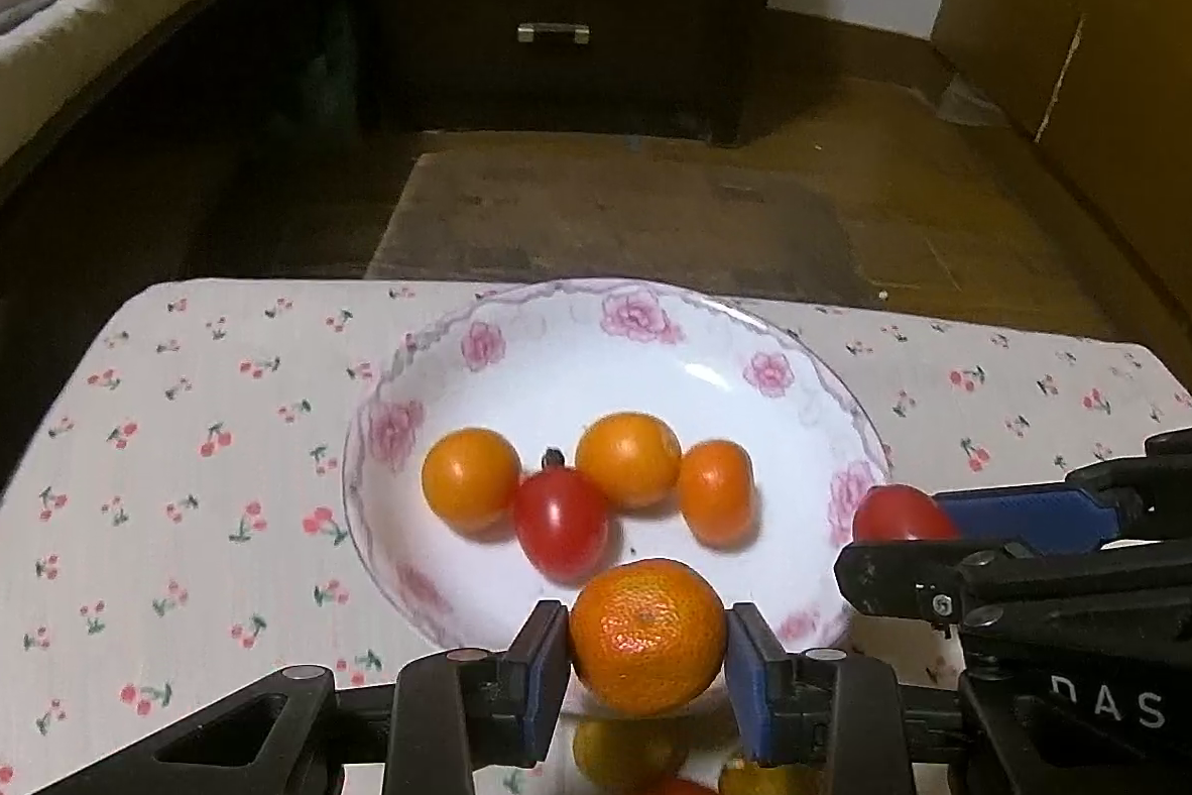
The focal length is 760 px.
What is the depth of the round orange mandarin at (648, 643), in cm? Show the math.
True size ≈ 3.2 cm
Endpoints: (648, 560), (648, 717)
Size in the image = 717 − 560 = 157 px
Distance = focal length × true size / size in the image = 760 × 3.2 / 157 = 15.5 cm
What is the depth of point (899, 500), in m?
0.184
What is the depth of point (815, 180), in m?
1.011
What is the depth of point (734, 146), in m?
1.037
